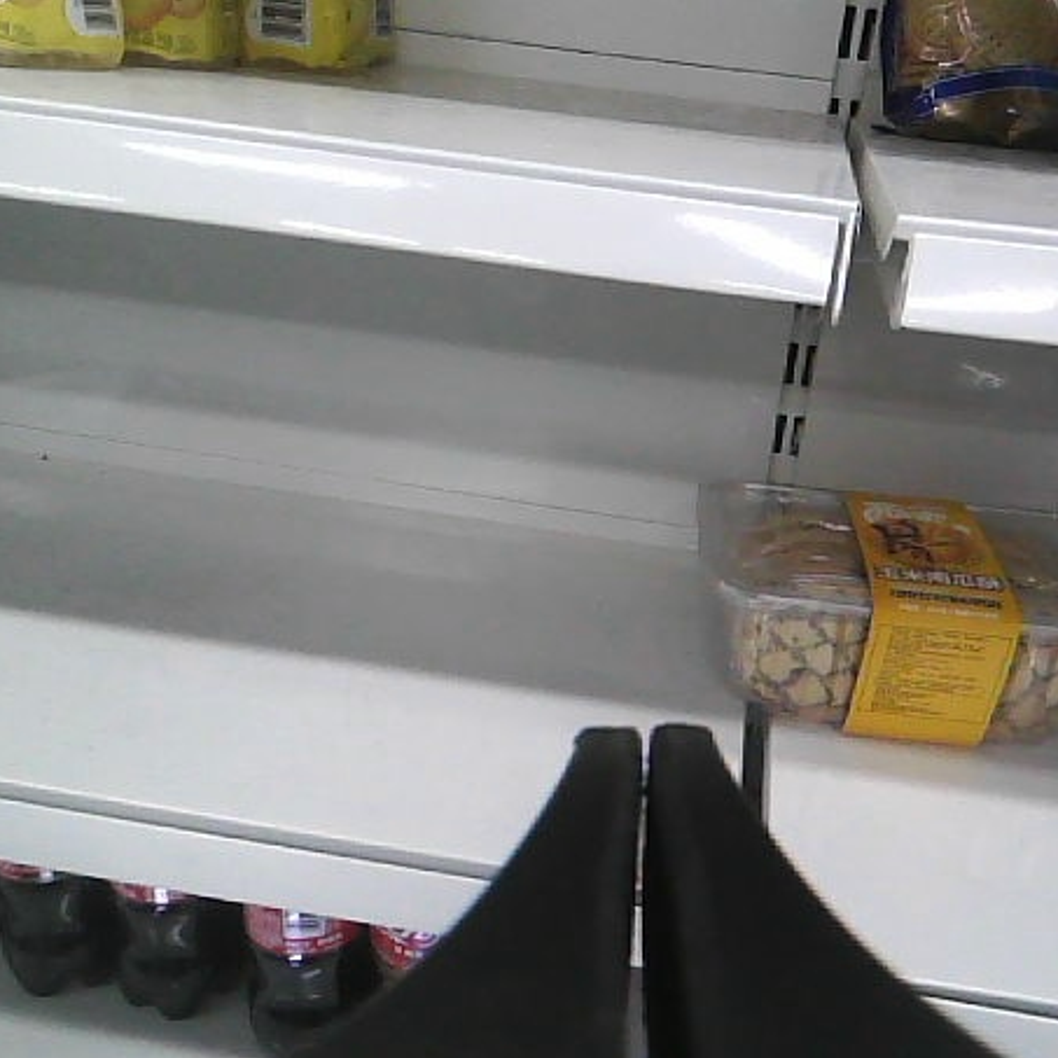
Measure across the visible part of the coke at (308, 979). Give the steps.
True size ≈ 7.4 cm
Opposite edges: (253, 982), (377, 976)
Apparent size = √((377 − 253)² + (982 − 976)²) = 124 px
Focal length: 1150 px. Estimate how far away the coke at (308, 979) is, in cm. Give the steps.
Distance = focal length × true size ÷ apparent size = 1150 × 7.4 ÷ 124 = 68.6 cm
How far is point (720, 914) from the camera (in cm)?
8.1
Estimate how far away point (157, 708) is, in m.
0.591
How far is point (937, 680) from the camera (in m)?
0.587
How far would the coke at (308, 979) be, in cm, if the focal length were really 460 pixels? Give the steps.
Distance = focal length × true size ÷ apparent size = 460 × 7.4 ÷ 124 = 27.5 cm
